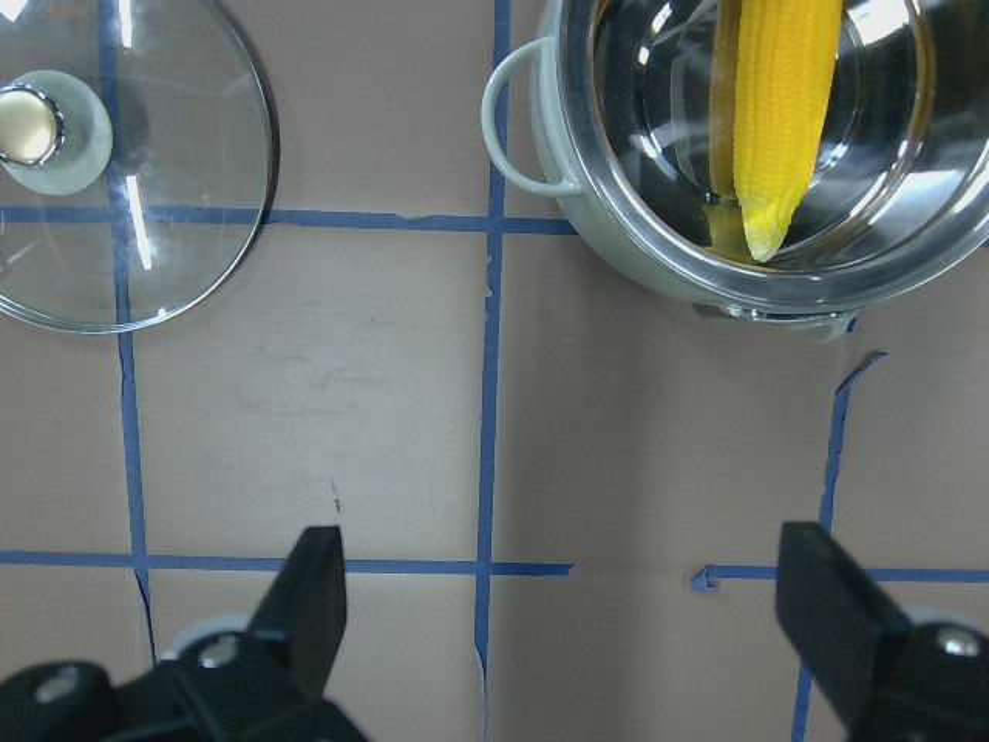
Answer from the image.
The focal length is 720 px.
[INFO] the pot @ (893, 209) lateral offset from jaws (millimetres; use signs: + is left): -189
[INFO] offset from gripper axis to the corn @ (788, 37) (millimetres; use signs: + is left and down): (-123, -157)
[INFO] camera range to the metal knob (millimetres): 382
[INFO] forward reach from fingertips to the pot @ (893, 209) (millimetres): 249
[INFO] hand lateral shift for the metal knob (millimetres; positive means left): 268
